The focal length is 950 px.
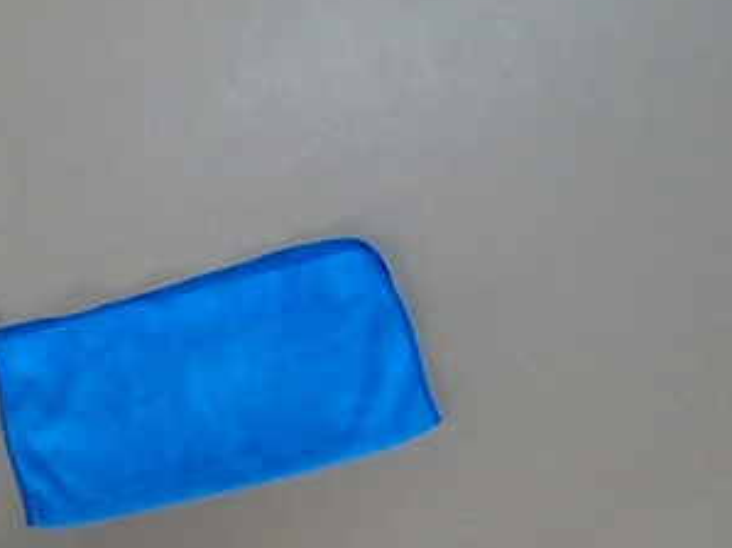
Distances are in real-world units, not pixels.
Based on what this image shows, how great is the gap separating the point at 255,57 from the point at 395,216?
0.463 feet

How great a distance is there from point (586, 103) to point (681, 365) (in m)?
0.192

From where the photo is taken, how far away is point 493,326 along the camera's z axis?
66.3 centimetres

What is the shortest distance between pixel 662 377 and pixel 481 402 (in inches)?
4.96

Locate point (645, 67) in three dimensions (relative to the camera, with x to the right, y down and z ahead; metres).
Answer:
(0.182, -0.136, 0.652)

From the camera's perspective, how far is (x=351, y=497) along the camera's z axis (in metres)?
0.668

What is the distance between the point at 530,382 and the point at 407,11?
0.870ft

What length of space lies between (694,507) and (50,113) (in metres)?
0.525

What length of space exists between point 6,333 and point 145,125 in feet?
0.569

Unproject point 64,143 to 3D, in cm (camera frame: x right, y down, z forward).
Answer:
(-20.3, -8.9, 62.6)

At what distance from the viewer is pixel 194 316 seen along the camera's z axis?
643mm

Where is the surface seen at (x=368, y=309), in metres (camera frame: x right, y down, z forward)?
(0.000, 0.024, 0.649)

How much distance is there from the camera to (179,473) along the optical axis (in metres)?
0.654

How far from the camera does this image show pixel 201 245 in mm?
642

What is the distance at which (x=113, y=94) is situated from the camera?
625mm

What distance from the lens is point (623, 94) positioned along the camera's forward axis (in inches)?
25.70

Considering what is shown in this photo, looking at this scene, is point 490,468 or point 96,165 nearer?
point 96,165

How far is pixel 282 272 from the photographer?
25.32 inches

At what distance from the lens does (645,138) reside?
2.156 ft
